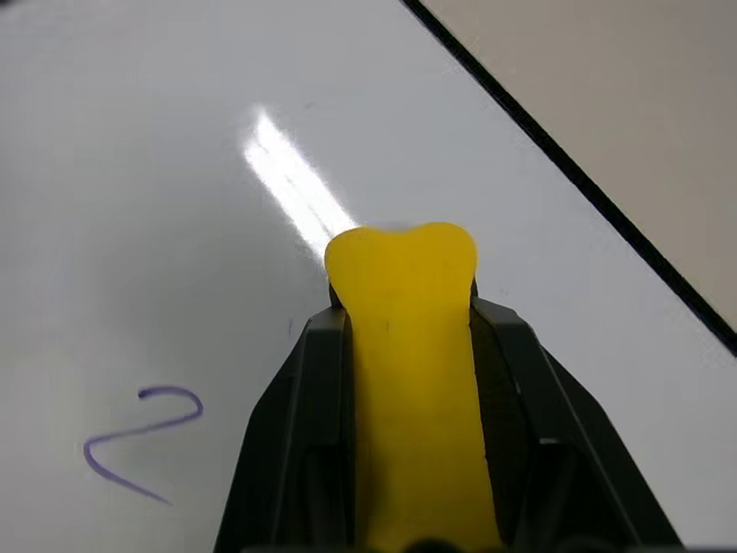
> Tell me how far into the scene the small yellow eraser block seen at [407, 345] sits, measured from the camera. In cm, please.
Roughly 9.0cm.
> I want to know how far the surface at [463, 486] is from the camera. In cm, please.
Roughly 8.0cm.
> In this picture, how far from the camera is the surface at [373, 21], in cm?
Roughly 15.0cm.
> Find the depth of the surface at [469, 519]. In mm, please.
Roughly 79mm.
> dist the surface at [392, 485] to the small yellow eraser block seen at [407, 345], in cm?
Roughly 2.6cm.
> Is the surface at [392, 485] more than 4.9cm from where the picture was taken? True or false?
True.
